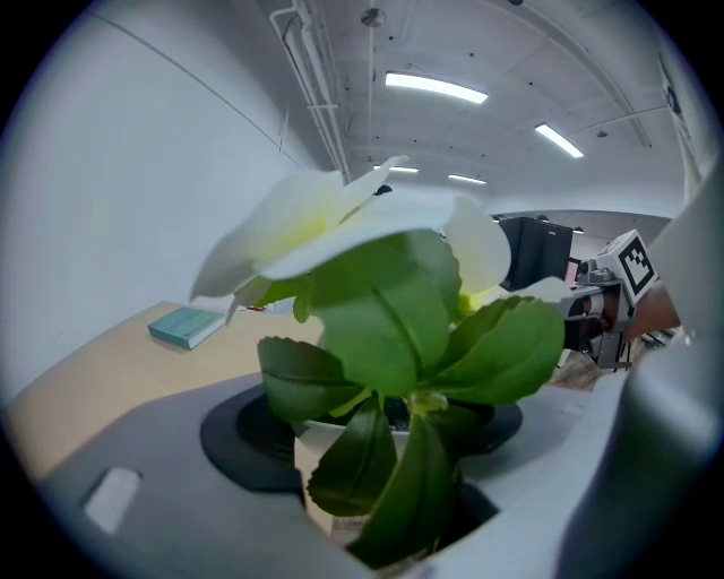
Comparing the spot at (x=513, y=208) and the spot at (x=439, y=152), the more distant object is the spot at (x=513, y=208).
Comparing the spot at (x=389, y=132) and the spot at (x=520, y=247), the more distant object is the spot at (x=389, y=132).
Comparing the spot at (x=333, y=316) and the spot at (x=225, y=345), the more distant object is the spot at (x=225, y=345).
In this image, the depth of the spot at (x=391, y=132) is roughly 3.26 m.
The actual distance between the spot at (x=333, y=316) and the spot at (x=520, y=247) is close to 1.70 m.
